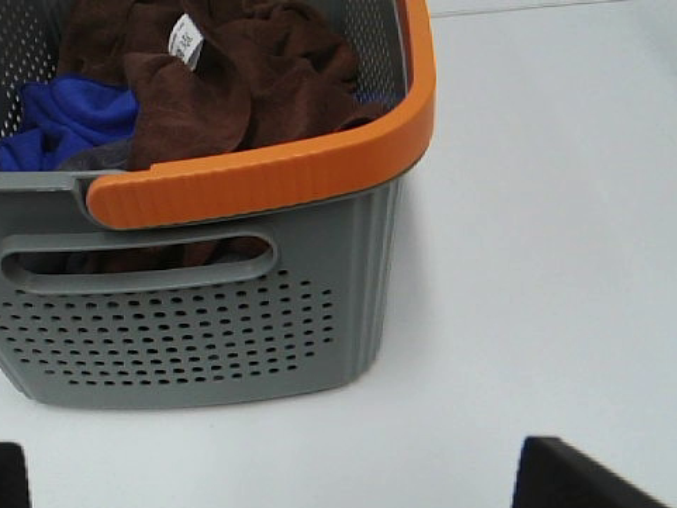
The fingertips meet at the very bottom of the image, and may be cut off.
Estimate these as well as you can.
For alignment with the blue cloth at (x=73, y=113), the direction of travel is left.
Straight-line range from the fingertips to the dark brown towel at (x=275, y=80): 39.1 centimeters.
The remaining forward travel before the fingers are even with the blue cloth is 37.7 centimeters.
